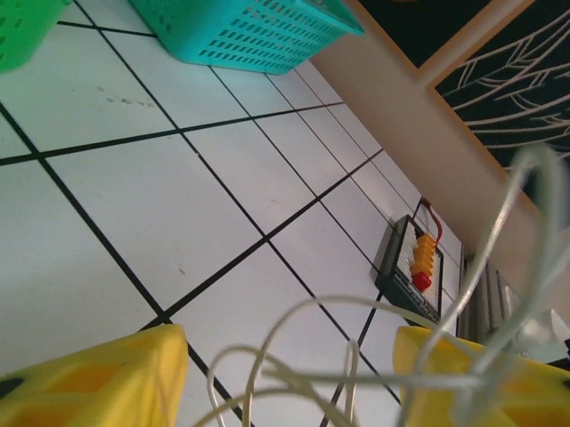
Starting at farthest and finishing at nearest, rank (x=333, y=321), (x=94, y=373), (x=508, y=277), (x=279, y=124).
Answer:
1. (x=508, y=277)
2. (x=279, y=124)
3. (x=333, y=321)
4. (x=94, y=373)

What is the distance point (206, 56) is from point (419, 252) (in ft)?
0.930

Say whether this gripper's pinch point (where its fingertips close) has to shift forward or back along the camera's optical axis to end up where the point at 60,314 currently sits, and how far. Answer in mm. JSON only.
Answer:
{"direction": "forward", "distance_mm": 45}

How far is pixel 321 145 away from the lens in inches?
16.20

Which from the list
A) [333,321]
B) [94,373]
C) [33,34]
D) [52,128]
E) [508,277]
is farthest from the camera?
[508,277]

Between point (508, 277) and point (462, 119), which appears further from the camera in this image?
point (508, 277)

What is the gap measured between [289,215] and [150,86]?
0.472 ft

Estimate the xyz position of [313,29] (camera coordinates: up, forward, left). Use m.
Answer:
(0.188, 0.354, -0.031)

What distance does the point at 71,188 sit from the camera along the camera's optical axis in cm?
17.3

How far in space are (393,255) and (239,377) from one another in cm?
20.9

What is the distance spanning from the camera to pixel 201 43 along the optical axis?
29.0 centimetres

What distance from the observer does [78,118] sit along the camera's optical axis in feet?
0.655

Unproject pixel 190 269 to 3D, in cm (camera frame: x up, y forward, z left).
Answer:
(-2.9, 19.2, 5.1)

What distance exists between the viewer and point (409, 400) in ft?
0.284

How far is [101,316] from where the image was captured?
0.487ft

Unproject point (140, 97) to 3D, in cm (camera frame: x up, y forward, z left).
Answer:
(8.3, 24.6, 10.1)

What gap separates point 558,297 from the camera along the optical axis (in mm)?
594

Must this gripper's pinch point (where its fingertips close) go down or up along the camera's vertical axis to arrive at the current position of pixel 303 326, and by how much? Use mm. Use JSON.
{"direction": "down", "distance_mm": 37}

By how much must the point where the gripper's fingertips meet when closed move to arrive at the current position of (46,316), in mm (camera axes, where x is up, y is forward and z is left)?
(-5, 42, 93)

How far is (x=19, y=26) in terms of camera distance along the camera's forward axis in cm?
15.3

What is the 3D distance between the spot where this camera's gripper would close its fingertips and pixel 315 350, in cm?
13.7

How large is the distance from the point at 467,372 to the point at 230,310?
0.143 meters

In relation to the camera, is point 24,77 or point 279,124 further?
point 279,124

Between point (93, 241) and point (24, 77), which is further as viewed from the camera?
point (24, 77)

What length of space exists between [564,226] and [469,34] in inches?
13.12

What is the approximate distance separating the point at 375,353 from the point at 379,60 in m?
0.514

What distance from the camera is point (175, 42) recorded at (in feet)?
0.956
